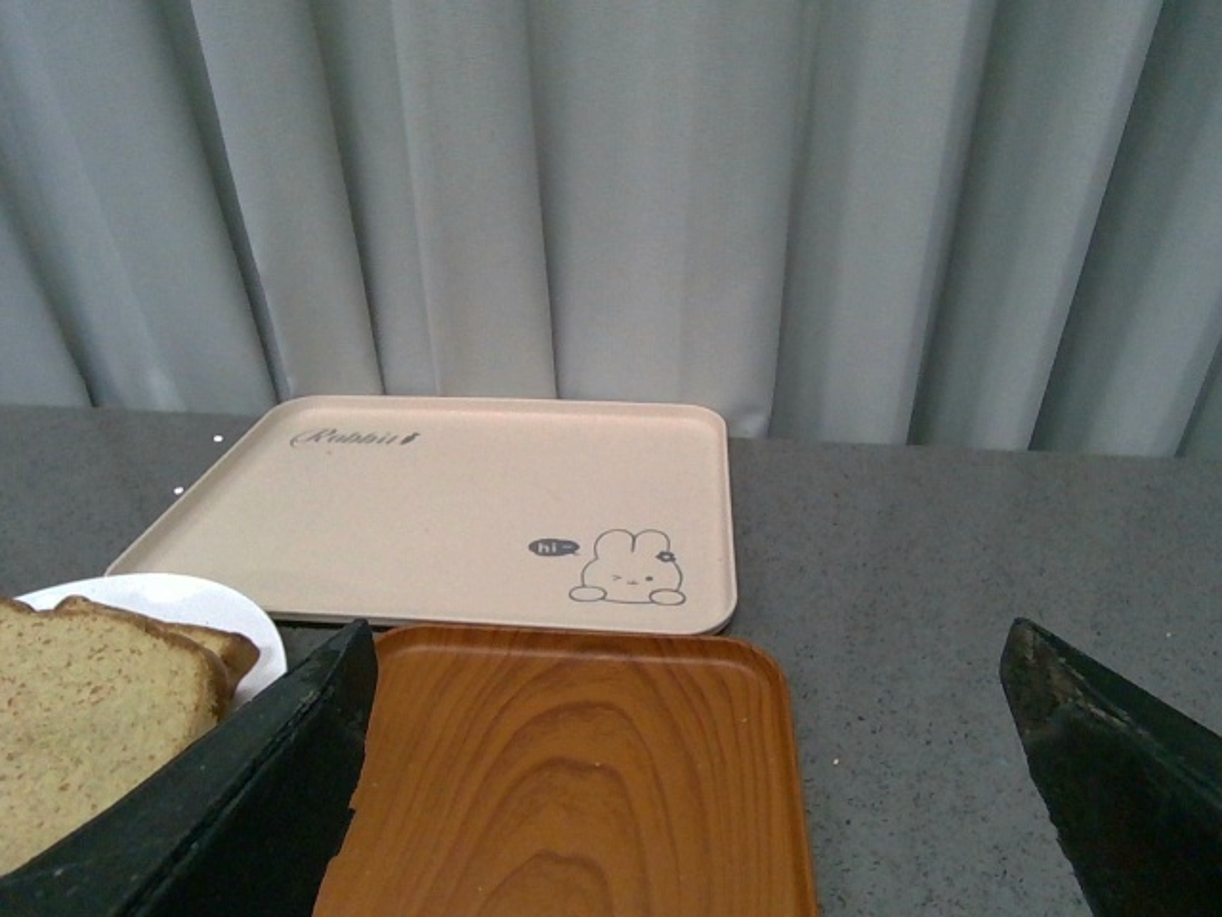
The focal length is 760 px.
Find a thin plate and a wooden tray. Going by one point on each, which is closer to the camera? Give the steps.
Thin plate: at (384, 511), depth ≈ 53.0 cm
Wooden tray: at (608, 774), depth ≈ 34.8 cm
Depths: 34.8 < 53.0
Answer: wooden tray
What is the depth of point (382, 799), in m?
0.34
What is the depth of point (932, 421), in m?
0.64
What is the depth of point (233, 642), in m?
0.36
